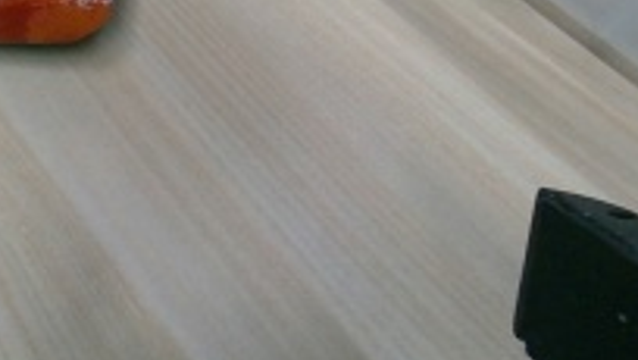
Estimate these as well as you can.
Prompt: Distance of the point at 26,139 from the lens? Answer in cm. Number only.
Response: 14.4

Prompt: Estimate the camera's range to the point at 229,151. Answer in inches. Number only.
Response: 6.0

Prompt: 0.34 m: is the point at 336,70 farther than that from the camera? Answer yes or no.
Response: no

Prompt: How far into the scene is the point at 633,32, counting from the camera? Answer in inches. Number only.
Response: 6.7

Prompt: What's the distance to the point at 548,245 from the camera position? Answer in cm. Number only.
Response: 9.4

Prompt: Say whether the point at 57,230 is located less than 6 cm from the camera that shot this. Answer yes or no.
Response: no

